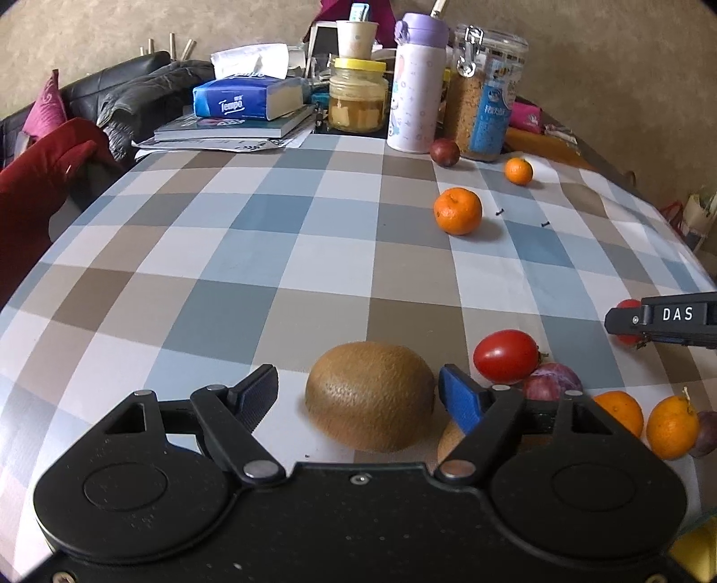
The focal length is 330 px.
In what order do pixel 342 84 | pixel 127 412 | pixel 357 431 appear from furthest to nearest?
pixel 342 84
pixel 357 431
pixel 127 412

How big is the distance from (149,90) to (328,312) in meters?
0.70

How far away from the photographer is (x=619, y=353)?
0.20 metres

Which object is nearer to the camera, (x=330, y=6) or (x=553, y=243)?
(x=553, y=243)

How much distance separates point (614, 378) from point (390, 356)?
177 millimetres

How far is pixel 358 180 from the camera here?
0.34 m

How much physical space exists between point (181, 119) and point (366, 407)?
57.9 cm

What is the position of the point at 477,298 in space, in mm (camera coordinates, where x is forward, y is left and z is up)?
(230, -83, -5)

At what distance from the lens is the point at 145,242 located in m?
0.25

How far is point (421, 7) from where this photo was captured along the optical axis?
1.01m

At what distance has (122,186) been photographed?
0.33 m

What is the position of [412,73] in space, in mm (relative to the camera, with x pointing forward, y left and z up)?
(339, -61, 264)

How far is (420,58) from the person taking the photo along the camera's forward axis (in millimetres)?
322

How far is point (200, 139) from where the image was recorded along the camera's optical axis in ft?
1.37

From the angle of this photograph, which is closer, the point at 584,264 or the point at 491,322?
the point at 491,322

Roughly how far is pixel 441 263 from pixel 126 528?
251 millimetres

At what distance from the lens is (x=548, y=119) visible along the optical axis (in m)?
0.78

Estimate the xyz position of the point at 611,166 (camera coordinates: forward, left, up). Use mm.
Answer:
(552, -554, 280)

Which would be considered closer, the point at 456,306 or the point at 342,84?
the point at 456,306

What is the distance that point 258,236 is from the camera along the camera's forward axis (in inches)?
10.43

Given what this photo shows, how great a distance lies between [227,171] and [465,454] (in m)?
0.38

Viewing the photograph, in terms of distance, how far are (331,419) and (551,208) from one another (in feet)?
1.17

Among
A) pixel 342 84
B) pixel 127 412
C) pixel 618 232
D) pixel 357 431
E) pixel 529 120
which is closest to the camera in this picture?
pixel 127 412
